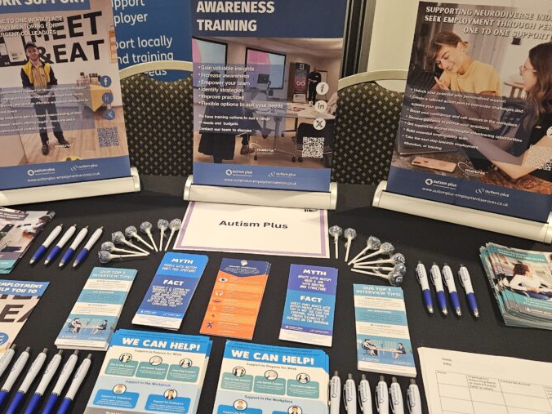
**Question:** Please, the length of the lollipop near (386, 276)? Reply in plain English.
**Answer:** About 0.09m, I think.

